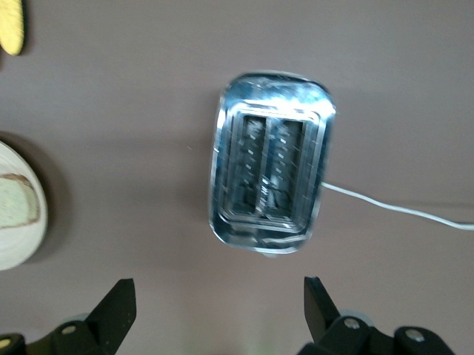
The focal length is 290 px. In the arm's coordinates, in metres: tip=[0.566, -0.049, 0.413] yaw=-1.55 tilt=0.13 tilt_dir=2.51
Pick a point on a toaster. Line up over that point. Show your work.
Toaster: pixel (271, 182)
Spot straight below the gripper: (243, 182)
Error right in the image ≈ 0.040 m
Error up in the image ≈ 0.001 m
Image right, in the arm's axes = (cos(yaw), sin(yaw)) = (cos(-1.55), sin(-1.55)) = (0.021, -1.000)
Image up, in the arm's axes = (-sin(yaw), cos(yaw)) = (1.000, 0.021)
Move = error right × image right + error up × image up = 0.040 × (0.021, -1.000) + 0.001 × (1.000, 0.021) = (0.002, -0.040) m
Goal = tip + move = (0.566, -0.049) + (0.002, -0.040) = (0.568, -0.089) m
Length of the move = √(0.002² + (-0.040)²) = 0.040 m
Already lined up (within 0.02 m)? 0.040 ≥ 0.02, so no
